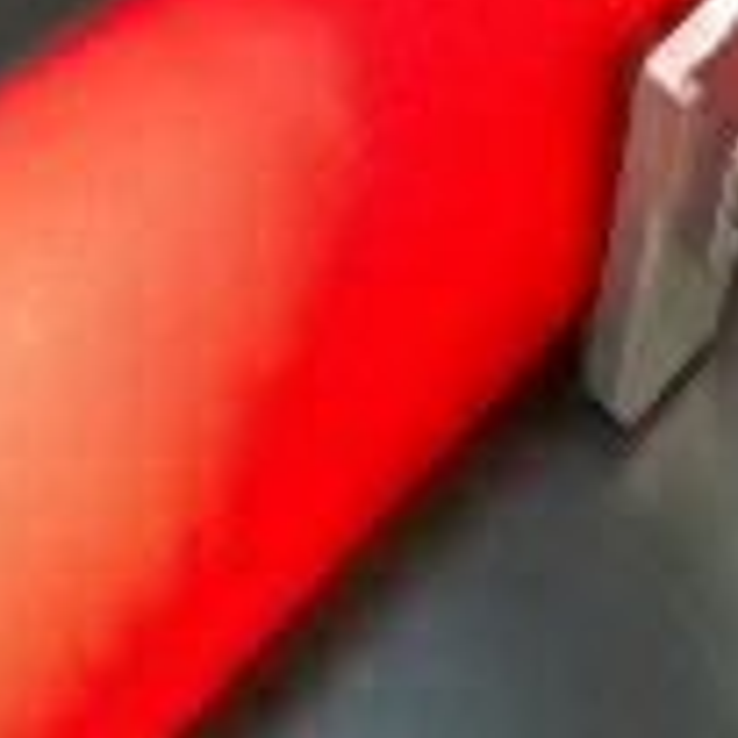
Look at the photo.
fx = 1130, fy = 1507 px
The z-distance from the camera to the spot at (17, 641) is 10 centimeters.
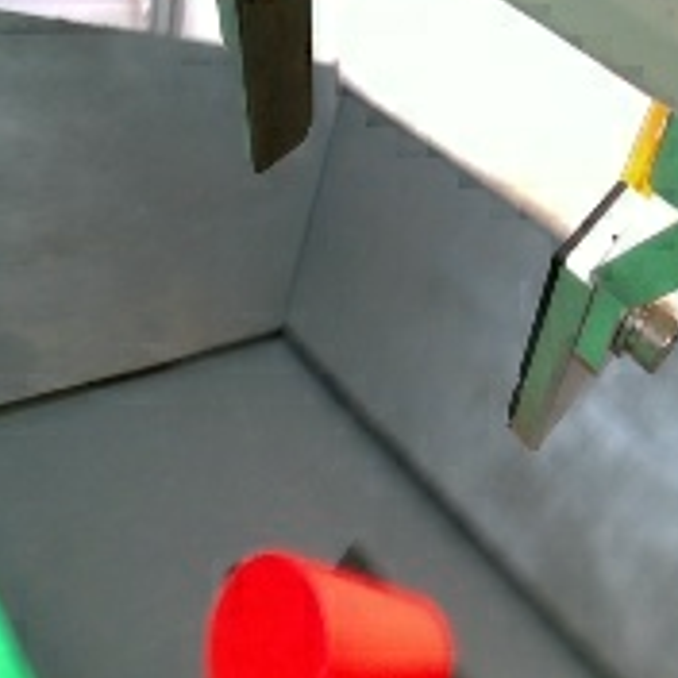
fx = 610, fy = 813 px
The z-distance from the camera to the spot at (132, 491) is 39 centimeters.
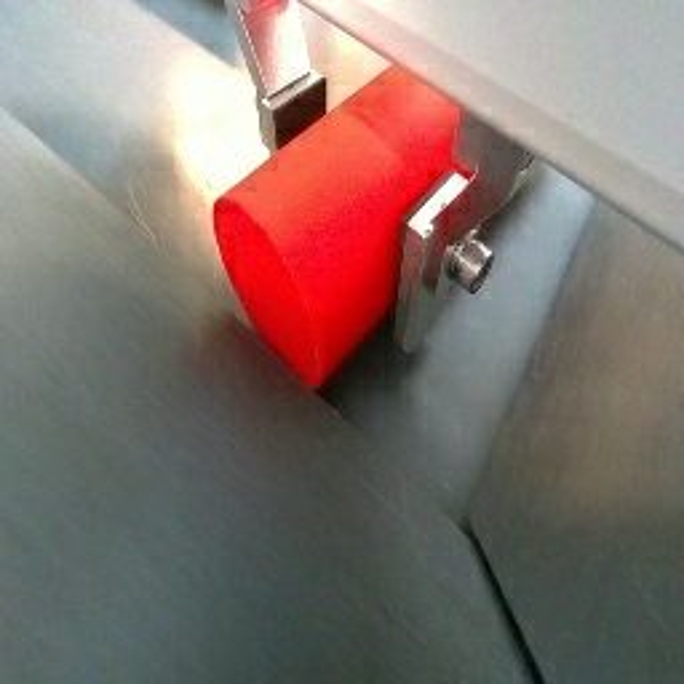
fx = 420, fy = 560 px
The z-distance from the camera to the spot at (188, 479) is 8 centimeters.
